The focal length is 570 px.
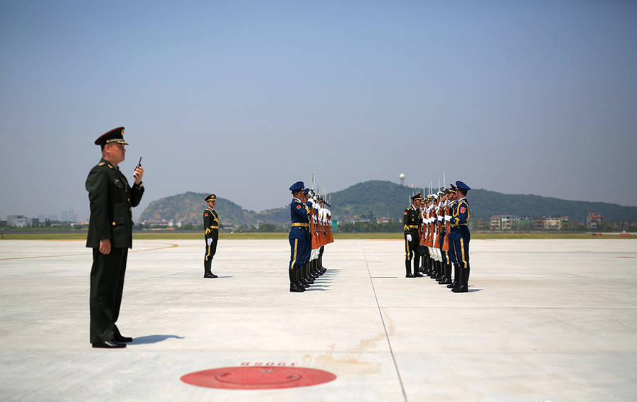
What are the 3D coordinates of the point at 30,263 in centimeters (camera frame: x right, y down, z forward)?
(-1059, 230, 2102)

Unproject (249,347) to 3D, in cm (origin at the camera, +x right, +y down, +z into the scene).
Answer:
(-77, 165, 641)

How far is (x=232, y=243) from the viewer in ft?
149

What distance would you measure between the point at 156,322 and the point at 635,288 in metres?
10.4

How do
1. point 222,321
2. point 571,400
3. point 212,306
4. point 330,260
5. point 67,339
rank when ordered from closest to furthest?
point 571,400 → point 67,339 → point 222,321 → point 212,306 → point 330,260

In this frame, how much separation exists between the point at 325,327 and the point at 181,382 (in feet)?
9.81

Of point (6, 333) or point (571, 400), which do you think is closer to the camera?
point (571, 400)

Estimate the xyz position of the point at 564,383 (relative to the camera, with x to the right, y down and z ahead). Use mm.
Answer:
(2150, 1589, 4980)

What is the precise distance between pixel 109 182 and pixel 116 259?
2.98 ft

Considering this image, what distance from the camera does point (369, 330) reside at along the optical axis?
24.4ft

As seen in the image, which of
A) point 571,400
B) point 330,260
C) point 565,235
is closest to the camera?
point 571,400

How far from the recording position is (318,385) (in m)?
4.83

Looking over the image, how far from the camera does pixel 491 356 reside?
19.6 feet

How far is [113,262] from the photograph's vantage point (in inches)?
263

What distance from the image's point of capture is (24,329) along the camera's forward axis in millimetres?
7555

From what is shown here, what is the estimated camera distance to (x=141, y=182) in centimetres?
716

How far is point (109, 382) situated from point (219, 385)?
995 mm

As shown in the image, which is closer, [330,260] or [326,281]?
[326,281]

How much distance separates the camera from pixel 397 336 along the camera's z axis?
277 inches

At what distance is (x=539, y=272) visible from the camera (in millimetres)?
16609

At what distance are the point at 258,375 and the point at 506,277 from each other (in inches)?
448

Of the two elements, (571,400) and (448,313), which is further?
(448,313)

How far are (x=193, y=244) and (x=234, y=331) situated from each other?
1447 inches
